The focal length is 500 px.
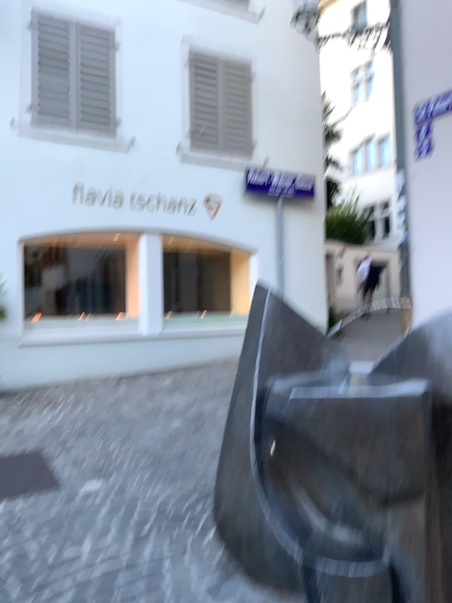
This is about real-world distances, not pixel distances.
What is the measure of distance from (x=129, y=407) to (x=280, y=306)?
259 centimetres

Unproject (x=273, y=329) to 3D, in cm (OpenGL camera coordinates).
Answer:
(20, -15, -212)

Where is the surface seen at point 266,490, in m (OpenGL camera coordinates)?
(0.15, -0.72, -1.87)

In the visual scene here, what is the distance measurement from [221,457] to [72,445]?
2.08 meters

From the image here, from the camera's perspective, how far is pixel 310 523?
1.71m

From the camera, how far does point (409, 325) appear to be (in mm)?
1849

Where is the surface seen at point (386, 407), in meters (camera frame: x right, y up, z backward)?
(0.52, -0.37, -1.64)

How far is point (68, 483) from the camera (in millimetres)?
3180

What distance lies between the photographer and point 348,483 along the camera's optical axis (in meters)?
1.62

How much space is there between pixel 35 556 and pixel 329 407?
1591 mm

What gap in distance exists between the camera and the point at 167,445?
3.63 meters

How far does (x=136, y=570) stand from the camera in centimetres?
221

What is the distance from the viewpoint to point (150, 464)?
337cm

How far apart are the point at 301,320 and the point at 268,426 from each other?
1.65ft

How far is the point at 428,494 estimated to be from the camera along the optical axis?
168 centimetres

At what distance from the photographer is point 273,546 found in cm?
190

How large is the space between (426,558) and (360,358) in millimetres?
764

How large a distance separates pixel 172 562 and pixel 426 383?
4.49 ft
